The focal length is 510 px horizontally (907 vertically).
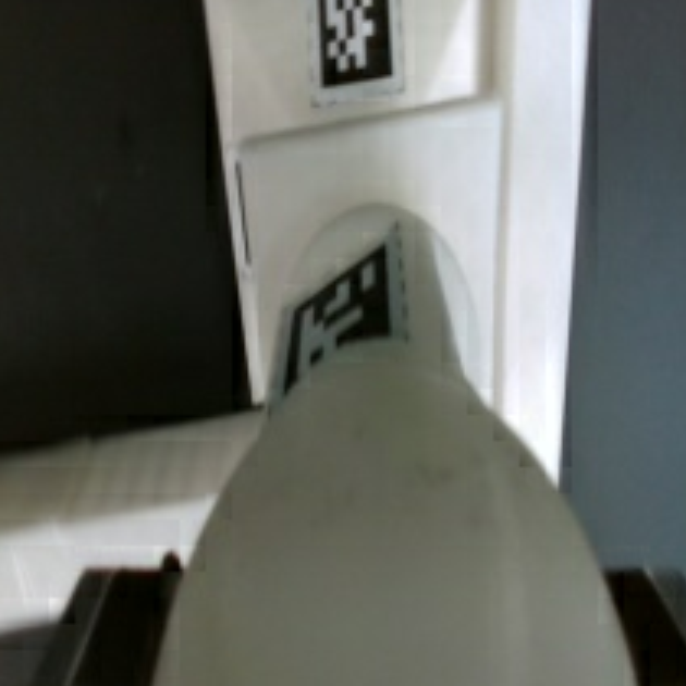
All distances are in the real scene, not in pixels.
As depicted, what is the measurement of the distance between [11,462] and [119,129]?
89mm

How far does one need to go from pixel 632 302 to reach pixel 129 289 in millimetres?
186

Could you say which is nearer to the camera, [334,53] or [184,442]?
[334,53]

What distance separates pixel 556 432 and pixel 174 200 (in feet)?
0.45

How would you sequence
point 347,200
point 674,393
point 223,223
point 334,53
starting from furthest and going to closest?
1. point 674,393
2. point 223,223
3. point 334,53
4. point 347,200

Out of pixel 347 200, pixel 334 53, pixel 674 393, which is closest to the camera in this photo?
pixel 347 200

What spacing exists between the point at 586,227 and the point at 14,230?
0.661ft

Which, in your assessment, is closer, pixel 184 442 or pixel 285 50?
pixel 285 50

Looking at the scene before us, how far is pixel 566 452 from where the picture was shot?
0.692 ft

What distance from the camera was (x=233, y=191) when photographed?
16.8cm

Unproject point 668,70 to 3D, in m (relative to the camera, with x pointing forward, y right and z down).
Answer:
(0.174, 0.110, -0.052)

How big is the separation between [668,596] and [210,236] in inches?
5.73

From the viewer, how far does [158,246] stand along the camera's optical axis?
0.597ft

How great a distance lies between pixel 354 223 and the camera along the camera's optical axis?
0.12m

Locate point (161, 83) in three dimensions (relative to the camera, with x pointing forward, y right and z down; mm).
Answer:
(168, -59, -48)

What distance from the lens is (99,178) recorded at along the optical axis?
0.574ft

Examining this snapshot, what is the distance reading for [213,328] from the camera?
0.19 metres

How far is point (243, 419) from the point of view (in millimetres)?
195

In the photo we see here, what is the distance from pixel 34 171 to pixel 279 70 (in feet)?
0.29

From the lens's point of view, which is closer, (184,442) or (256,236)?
(256,236)

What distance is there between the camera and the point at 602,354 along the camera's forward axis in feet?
0.66

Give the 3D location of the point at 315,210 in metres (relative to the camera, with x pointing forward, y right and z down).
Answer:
(0.117, -0.006, -0.017)

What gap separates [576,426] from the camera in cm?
20.8
